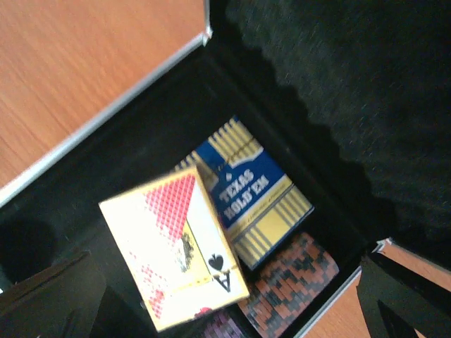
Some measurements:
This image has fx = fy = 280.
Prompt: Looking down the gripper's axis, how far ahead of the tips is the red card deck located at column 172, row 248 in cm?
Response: 5.8

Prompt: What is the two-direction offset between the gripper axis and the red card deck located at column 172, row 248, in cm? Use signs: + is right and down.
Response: -3.5, 4.4

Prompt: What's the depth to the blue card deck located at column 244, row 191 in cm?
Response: 19.8

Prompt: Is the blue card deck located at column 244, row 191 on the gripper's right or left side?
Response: right

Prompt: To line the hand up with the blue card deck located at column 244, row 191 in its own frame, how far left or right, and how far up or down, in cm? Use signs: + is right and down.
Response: 1.1, 2.9

